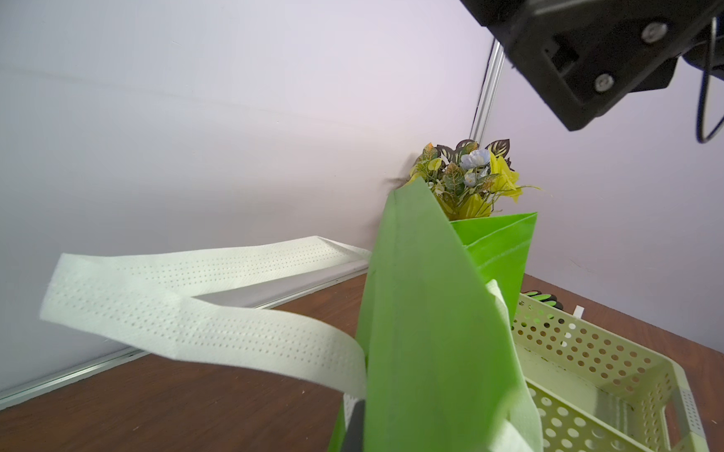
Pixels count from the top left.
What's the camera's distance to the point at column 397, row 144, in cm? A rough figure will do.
I'd say 66 centimeters.
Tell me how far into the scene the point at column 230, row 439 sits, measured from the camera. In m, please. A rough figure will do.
I'd estimate 0.27 meters.
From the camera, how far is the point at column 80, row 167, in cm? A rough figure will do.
Its depth is about 30 centimeters.
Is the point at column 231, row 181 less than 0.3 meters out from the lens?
No.
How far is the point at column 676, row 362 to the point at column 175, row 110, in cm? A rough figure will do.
Estimated: 92 centimeters.
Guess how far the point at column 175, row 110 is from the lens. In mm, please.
The point at column 175, row 110 sits about 346 millimeters away.
